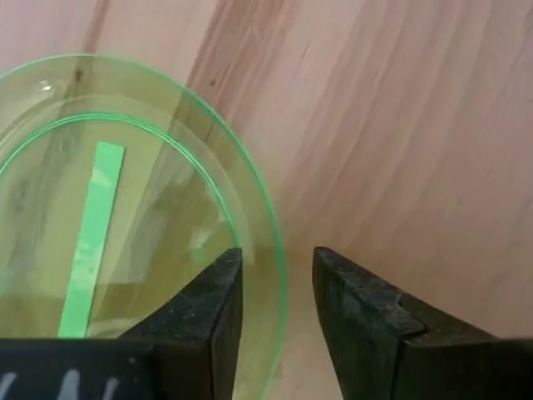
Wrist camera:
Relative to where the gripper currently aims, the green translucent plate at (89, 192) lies 2.8 in to the left and 0.5 in up.
